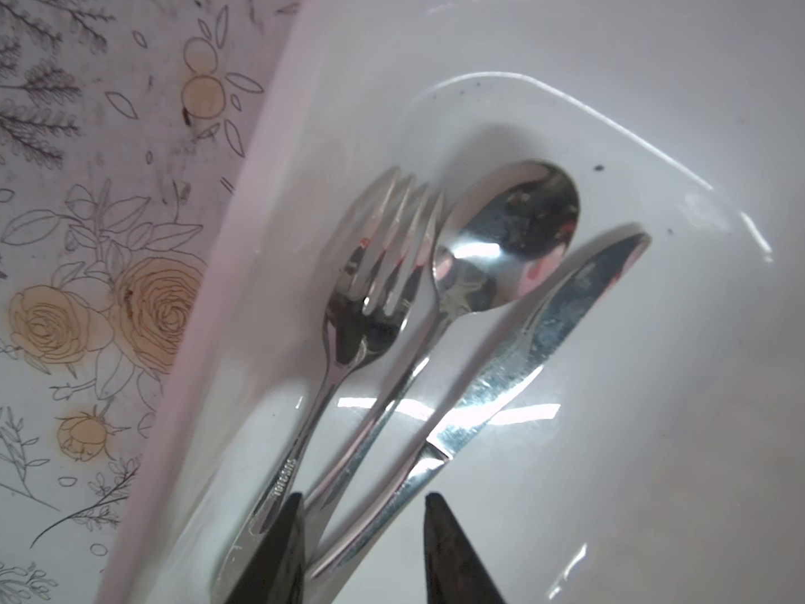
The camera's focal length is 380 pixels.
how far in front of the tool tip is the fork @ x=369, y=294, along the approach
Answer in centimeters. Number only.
4
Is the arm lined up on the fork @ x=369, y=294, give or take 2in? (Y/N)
Y
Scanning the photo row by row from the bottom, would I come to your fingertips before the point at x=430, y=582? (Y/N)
N
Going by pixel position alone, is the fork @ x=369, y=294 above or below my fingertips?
above
